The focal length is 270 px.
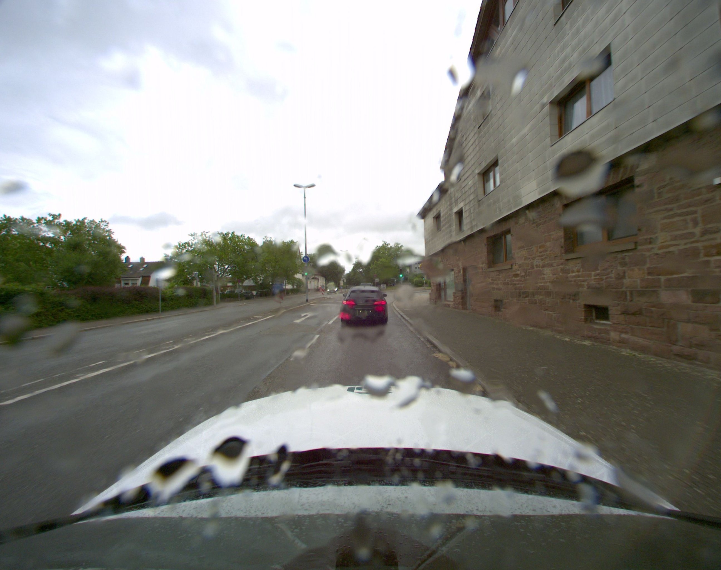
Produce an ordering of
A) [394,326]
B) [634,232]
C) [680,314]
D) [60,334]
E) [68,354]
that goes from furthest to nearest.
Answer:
[60,334]
[394,326]
[68,354]
[634,232]
[680,314]

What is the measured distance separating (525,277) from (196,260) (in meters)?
48.5

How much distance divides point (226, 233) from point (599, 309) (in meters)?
53.7

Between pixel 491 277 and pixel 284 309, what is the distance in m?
11.5

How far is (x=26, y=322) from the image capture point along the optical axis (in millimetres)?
11661

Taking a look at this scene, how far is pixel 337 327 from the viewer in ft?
32.6

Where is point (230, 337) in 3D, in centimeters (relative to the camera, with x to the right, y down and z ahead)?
(-408, 162, 814)

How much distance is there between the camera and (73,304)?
13.6 metres

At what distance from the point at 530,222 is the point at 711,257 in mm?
4219

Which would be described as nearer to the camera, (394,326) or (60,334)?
(394,326)

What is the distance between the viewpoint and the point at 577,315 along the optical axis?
6.19 meters

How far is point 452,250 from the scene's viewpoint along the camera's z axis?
14288mm

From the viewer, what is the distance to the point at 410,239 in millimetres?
26682

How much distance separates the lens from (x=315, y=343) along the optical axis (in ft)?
23.9

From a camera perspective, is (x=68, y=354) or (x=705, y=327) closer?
(x=705, y=327)

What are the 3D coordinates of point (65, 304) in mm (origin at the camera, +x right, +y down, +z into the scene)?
(-14769, 1043, 13287)

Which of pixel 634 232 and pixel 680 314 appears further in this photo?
pixel 634 232

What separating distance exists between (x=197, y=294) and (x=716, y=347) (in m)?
28.4

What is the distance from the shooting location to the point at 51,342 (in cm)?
885

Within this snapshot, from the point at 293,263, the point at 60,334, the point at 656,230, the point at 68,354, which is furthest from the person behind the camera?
the point at 293,263

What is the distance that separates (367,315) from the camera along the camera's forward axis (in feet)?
32.8

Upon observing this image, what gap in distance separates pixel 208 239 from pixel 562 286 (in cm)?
5044

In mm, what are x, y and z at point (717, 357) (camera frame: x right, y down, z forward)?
(4921, 1019, 3769)
